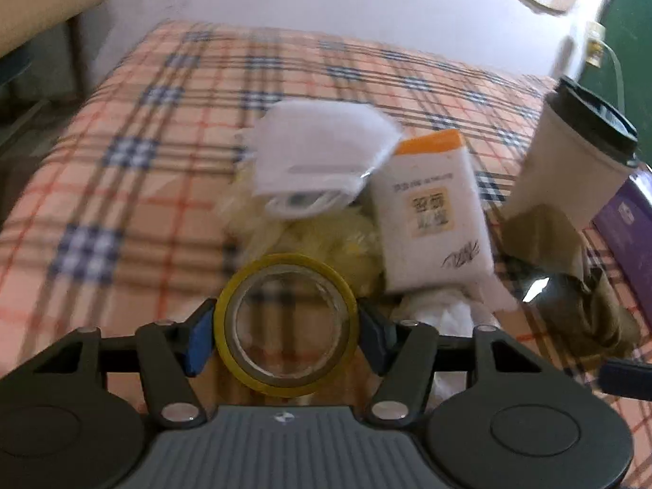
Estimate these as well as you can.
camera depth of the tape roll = 0.14 metres
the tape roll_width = 0.06 metres
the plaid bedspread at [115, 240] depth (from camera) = 0.19 metres
